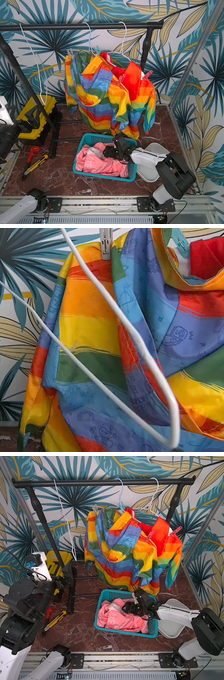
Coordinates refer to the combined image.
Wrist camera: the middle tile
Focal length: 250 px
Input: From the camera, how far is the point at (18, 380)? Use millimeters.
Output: 699 mm
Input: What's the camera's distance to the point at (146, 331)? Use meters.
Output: 0.317 m
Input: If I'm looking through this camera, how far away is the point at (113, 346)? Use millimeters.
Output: 432 mm
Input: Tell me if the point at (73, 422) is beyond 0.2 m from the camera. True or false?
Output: true
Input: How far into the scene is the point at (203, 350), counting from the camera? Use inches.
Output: 13.2 in
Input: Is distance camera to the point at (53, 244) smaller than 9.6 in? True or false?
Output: false
